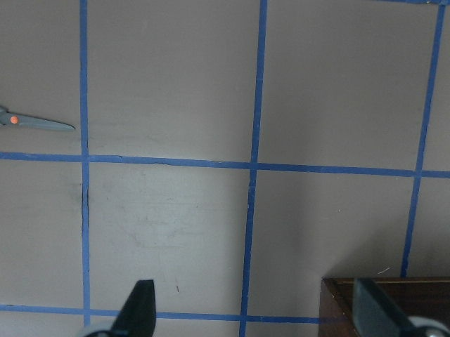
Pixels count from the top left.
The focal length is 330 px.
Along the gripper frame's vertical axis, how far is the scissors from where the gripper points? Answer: 97 mm up
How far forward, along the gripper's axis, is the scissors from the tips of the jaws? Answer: about 302 mm
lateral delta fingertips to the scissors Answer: 316 mm left
